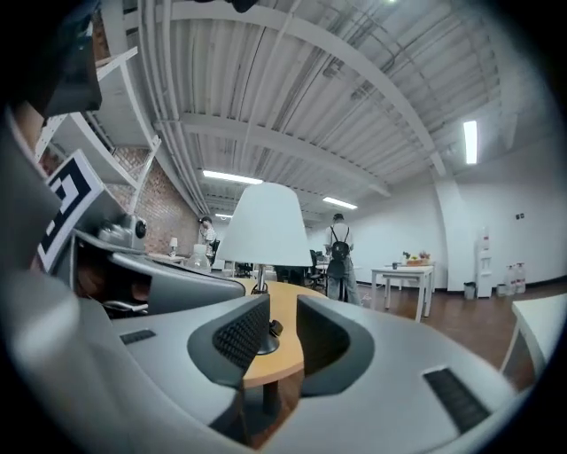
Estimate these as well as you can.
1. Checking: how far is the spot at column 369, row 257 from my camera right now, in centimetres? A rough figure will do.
~334 cm
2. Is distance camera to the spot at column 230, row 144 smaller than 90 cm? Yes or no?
no
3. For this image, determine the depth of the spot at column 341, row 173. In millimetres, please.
~2378 mm
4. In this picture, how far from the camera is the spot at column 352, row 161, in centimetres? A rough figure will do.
~234 cm
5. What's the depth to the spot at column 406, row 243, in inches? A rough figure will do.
~98 in
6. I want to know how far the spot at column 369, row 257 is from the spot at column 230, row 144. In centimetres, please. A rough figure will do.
~430 cm
